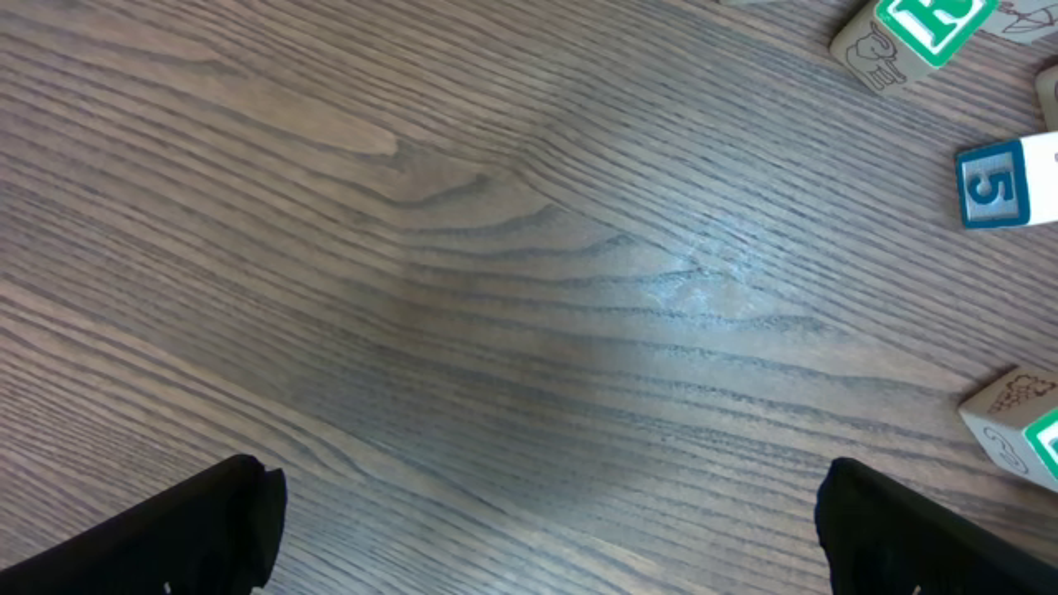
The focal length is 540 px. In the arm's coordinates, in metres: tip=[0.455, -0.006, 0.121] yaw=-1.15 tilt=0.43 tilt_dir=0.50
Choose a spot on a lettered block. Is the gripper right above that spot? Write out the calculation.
Lettered block: at (1009, 171)
Spot straight below the gripper: (539, 373)
Offset right in the picture ≈ 0.161 m
Offset up in the picture ≈ 0.077 m
Picture right, in the arm's axes = (cos(yaw), sin(yaw)) = (cos(-1.15), sin(-1.15)) = (0.408, -0.913)
Picture up, in the arm's axes = (-sin(yaw), cos(yaw)) = (0.913, 0.408)
Move = offset right * picture right + offset up * picture up = 0.161 * (0.408, -0.913) + 0.077 * (0.913, 0.408) = (0.136, -0.116) m
Target = tip + move = (0.455, -0.006) + (0.136, -0.116) = (0.591, -0.122) m
Length of the move = sqrt(0.136^2 + (-0.116)^2) = 0.179 m
Lined up (within 0.02 m)? 0.179 >= 0.02, so no
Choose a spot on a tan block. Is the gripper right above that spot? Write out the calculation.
Tan block: at (883, 63)
Spot straight below the gripper: (539, 373)
Offset right in the picture ≈ 0.123 m
Offset up in the picture ≈ 0.118 m
Picture right, in the arm's axes = (cos(yaw), sin(yaw)) = (cos(-1.15), sin(-1.15)) = (0.408, -0.913)
Picture up, in the arm's axes = (-sin(yaw), cos(yaw)) = (0.913, 0.408)
Move = offset right * picture right + offset up * picture up = 0.123 * (0.408, -0.913) + 0.118 * (0.913, 0.408) = (0.158, -0.064) m
Target = tip + move = (0.455, -0.006) + (0.158, -0.064) = (0.613, -0.070) m
Length of the move = sqrt(0.158^2 + (-0.064)^2) = 0.170 m
Lined up (within 0.02 m)? 0.170 >= 0.02, so no
